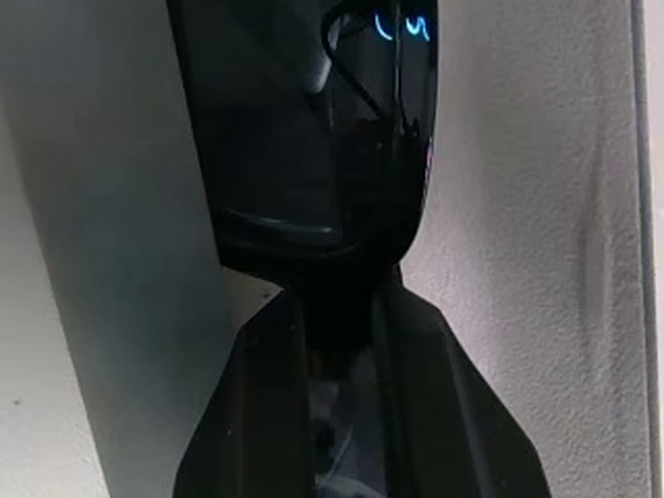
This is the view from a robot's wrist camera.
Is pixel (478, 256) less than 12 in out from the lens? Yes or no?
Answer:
yes
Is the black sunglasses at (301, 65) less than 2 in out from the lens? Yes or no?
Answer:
no
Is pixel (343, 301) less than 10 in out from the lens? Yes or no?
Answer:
yes
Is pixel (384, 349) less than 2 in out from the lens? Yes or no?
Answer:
no
